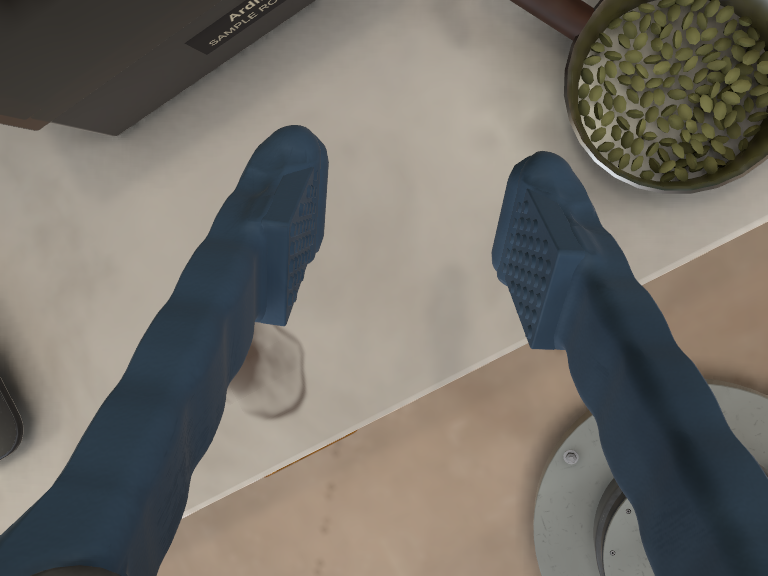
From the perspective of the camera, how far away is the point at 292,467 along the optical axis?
4.641ft

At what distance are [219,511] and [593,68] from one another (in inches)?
51.23

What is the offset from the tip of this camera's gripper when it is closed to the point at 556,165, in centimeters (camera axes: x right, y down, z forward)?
(3.2, -0.7, -1.5)

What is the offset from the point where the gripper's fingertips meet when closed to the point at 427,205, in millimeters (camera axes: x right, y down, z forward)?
(18, -26, 234)

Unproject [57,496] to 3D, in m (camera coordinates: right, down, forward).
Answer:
(-0.038, 0.024, 0.083)

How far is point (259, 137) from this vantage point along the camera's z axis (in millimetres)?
428

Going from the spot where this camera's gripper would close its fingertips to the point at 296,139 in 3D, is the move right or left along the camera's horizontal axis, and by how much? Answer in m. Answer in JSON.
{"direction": "left", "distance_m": 0.026}

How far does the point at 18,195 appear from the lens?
1.537 ft

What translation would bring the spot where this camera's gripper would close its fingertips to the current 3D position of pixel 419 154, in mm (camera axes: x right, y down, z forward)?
(13, -55, 232)

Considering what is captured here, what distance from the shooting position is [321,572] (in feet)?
4.653

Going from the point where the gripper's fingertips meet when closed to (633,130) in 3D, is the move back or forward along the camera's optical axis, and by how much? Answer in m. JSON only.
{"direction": "forward", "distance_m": 0.200}

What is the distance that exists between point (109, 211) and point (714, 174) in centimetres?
35.4

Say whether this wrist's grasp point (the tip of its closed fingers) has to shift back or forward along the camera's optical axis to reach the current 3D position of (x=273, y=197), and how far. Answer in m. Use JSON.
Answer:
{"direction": "back", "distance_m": 0.031}

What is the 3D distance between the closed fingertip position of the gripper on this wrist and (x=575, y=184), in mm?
39

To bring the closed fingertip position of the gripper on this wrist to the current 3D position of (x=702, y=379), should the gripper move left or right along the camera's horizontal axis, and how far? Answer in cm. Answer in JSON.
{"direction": "right", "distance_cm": 4.3}

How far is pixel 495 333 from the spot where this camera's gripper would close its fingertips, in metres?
0.242

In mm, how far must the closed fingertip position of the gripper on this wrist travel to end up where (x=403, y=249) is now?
239

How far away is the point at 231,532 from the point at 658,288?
0.955 m

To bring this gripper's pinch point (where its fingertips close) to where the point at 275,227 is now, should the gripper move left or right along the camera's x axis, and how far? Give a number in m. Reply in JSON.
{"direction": "left", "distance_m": 0.028}

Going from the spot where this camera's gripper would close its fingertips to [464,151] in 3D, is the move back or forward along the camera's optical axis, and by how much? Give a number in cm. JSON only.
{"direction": "forward", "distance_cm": 22.7}
